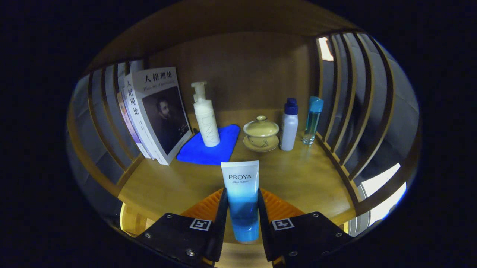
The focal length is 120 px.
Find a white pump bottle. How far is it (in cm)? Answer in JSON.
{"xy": [206, 117], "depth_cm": 26.4}
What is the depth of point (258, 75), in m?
0.288
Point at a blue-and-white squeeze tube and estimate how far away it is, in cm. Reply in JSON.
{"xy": [241, 185], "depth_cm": 12.4}
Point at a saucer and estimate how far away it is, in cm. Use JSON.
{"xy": [264, 149], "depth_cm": 28.1}
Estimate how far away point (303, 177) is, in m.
0.212
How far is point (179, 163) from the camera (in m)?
0.274
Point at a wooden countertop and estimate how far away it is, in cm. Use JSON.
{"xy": [297, 178], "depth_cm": 21.2}
